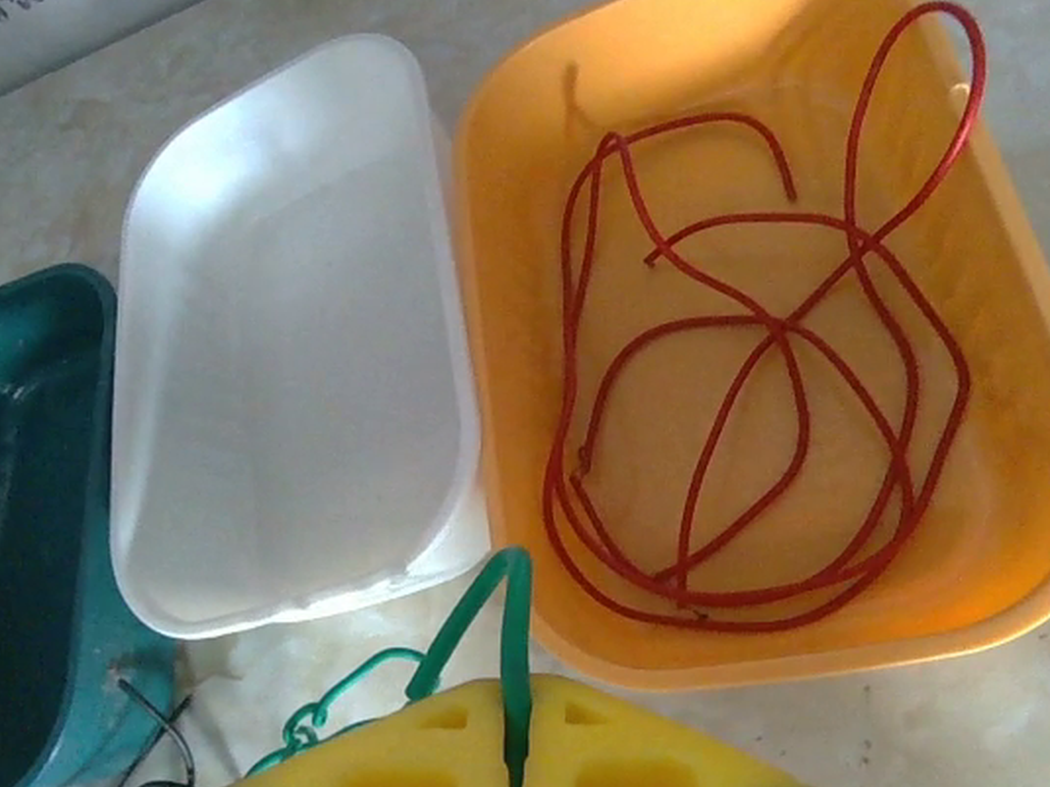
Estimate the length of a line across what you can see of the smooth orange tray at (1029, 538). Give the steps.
Real size ≈ 16.1 cm
Edges: (488, 426), (1034, 241)
Apparent size = √((1034 − 488)² + (426 − 241)²) = 576 px
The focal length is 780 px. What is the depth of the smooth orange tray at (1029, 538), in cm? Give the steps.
Distance = focal length × real size / apparent size = 780 × 16.1 / 576 = 21.8 cm
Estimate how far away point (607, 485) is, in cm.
29.2
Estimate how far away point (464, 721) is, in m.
0.08
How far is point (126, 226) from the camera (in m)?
0.35
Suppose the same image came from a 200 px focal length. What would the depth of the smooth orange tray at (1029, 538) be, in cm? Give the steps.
Distance = focal length × real size / apparent size = 200 × 16.1 / 576 = 5.6 cm
